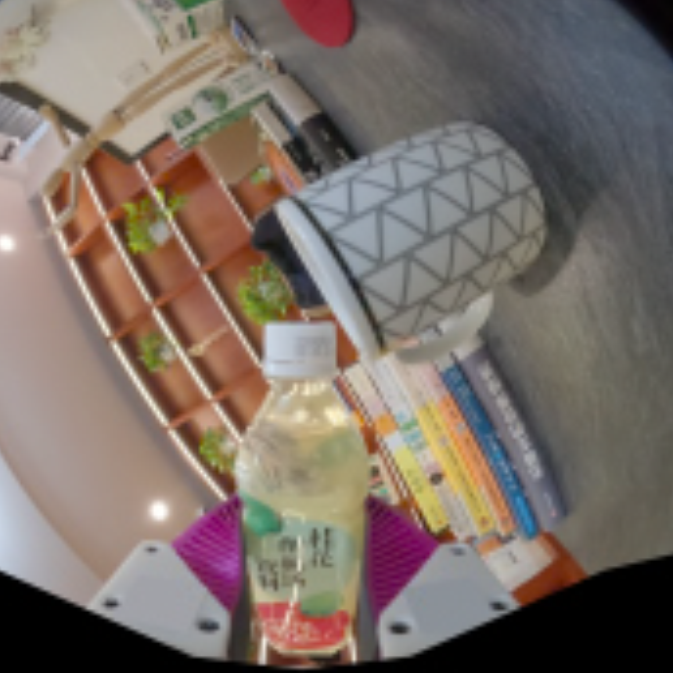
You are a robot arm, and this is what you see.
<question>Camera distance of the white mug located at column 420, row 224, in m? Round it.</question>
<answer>Roughly 0.12 m.</answer>
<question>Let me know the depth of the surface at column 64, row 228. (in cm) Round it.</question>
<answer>Roughly 205 cm.</answer>
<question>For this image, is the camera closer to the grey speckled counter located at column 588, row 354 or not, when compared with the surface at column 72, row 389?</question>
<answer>Yes.</answer>
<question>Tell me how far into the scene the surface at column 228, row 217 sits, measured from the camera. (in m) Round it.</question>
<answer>Roughly 2.32 m.</answer>
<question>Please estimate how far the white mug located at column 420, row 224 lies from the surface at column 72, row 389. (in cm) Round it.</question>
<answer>Roughly 246 cm.</answer>
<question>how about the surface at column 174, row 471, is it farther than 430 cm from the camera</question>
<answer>No.</answer>
